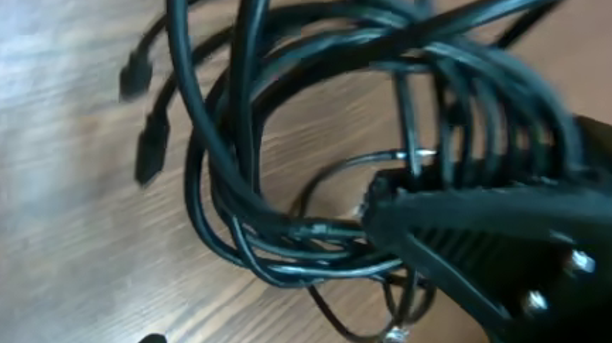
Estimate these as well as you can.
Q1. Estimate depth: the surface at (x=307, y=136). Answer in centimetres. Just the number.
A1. 31.5

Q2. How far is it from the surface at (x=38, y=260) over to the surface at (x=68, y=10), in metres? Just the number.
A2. 0.125

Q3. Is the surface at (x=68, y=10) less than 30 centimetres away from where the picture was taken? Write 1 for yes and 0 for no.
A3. 1

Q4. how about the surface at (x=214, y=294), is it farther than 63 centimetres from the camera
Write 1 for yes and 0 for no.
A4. 0

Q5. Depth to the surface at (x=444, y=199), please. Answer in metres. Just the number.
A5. 0.146

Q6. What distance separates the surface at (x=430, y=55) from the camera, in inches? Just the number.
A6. 5.3

